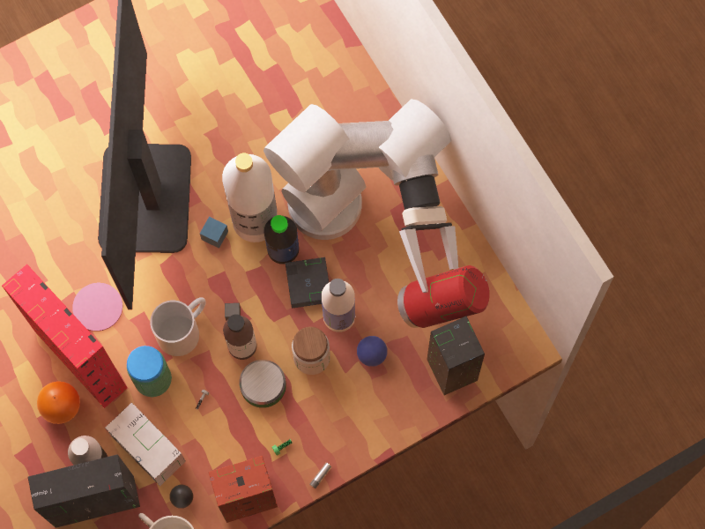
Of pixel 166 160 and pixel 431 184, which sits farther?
pixel 166 160

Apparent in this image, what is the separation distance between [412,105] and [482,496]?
1.179 m

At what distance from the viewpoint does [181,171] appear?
3.159 metres

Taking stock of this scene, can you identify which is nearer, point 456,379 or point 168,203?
point 456,379

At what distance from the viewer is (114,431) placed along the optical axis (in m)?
2.938

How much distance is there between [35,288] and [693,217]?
1823mm

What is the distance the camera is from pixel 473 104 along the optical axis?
2725mm

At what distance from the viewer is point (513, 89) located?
4092 mm

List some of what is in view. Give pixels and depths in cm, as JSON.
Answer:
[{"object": "block", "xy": [213, 232], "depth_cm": 309.1}]

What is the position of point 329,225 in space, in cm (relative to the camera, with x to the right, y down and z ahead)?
(-4.4, -7.4, 309.6)

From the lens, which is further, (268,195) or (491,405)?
(491,405)

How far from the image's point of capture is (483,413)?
3.841 metres

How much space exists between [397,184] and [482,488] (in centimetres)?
106.4

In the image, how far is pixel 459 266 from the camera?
310.6 centimetres

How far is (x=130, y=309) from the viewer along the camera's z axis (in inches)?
116.99

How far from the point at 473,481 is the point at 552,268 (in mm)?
1116

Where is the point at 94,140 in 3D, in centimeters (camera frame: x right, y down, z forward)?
(-50.2, -24.1, 319.1)

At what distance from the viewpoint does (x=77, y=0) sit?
4177 mm
